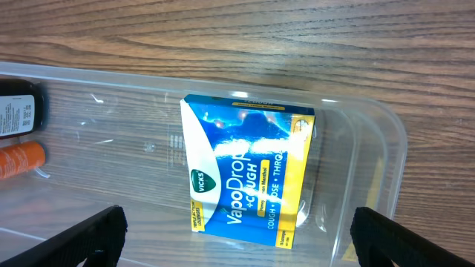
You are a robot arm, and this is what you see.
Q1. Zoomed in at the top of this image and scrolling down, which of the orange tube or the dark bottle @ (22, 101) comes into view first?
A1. the dark bottle

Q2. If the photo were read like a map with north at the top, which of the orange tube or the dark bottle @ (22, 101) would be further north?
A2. the dark bottle

